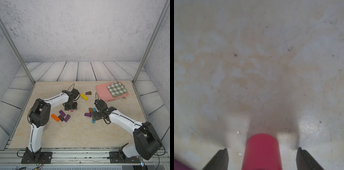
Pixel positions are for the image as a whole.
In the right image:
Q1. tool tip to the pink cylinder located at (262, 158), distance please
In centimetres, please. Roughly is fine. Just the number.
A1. 3

